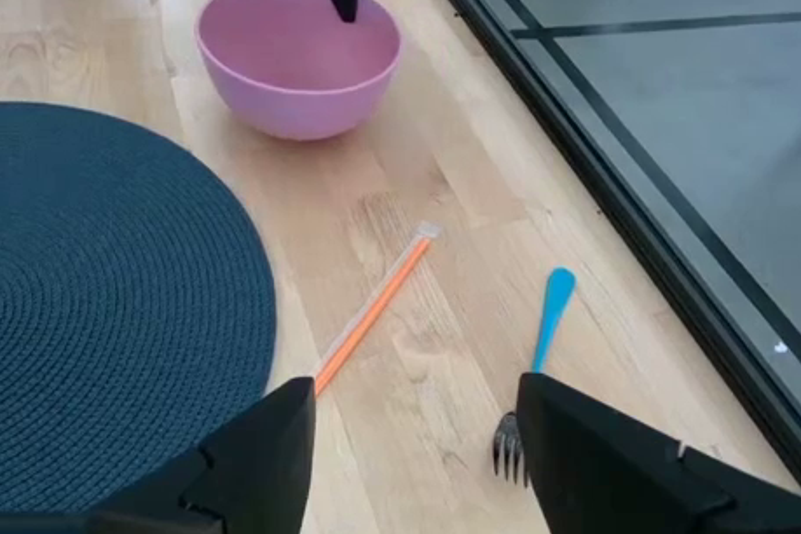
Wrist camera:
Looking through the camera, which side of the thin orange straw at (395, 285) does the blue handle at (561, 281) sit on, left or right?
Right.
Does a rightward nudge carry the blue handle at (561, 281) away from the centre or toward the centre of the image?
Away from the centre.
